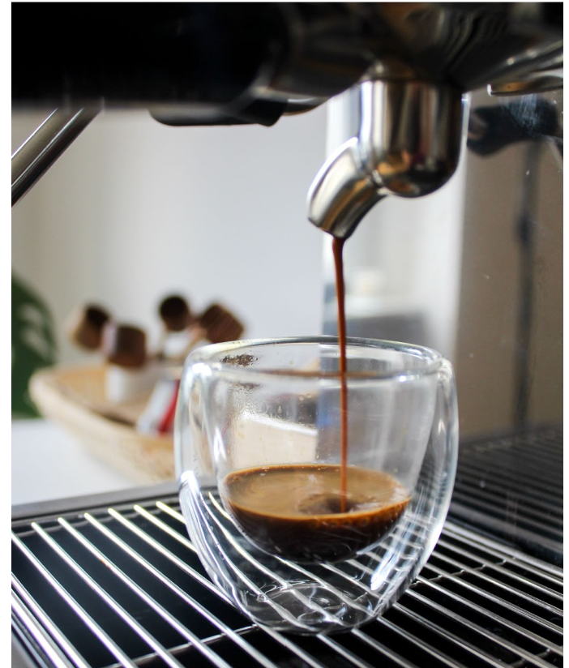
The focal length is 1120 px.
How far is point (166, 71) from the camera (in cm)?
22.3
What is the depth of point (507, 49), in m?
0.226
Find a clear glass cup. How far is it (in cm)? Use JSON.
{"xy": [301, 482], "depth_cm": 25.2}
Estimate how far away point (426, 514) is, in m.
0.251
